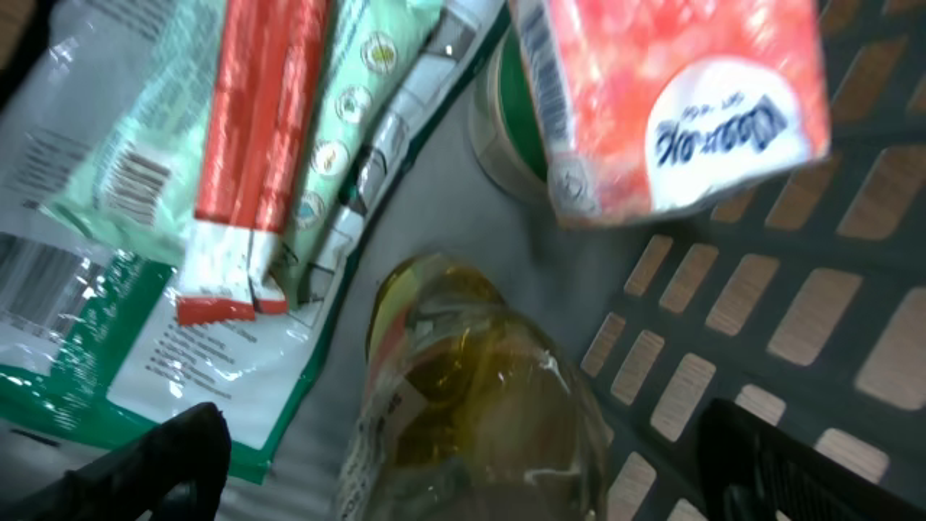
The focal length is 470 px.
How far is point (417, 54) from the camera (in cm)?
16.6
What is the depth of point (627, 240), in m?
0.199
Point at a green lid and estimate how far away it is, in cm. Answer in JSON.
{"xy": [515, 106], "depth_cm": 13.4}
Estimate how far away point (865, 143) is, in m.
0.125
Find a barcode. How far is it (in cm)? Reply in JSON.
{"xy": [49, 275], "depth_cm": 16.3}
